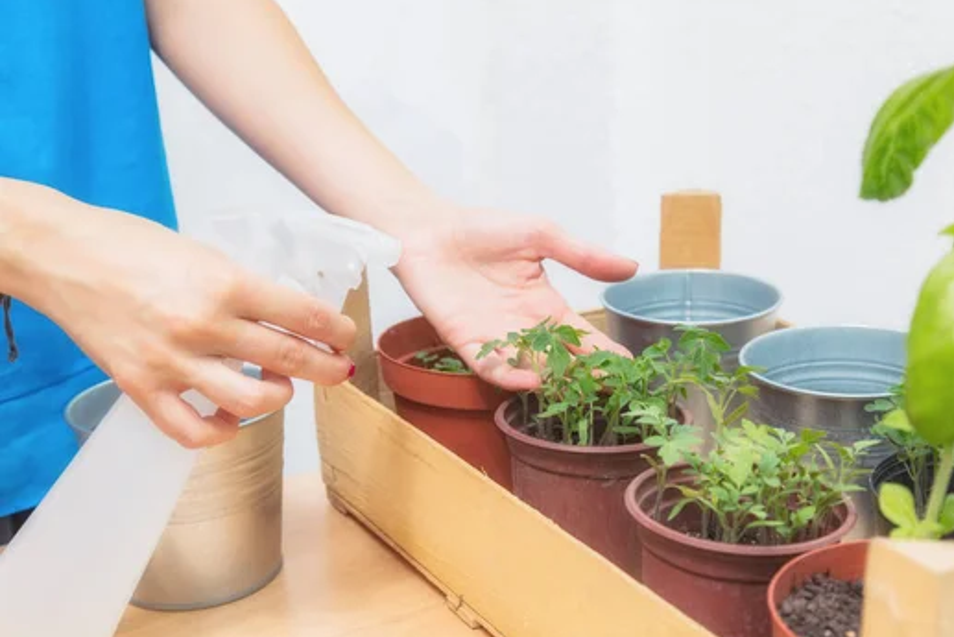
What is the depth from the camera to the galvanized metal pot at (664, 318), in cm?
104.2
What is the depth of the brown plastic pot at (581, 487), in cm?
77.6
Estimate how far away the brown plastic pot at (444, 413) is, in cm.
92.3
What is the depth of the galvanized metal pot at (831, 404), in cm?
88.2
